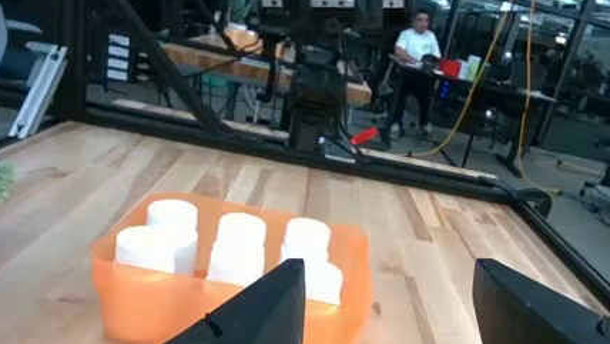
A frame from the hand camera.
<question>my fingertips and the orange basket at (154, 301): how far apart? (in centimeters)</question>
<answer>23.4 centimeters.</answer>
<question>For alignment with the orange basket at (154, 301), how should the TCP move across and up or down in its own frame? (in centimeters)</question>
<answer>13.8 centimeters left, 10.4 centimeters down.</answer>
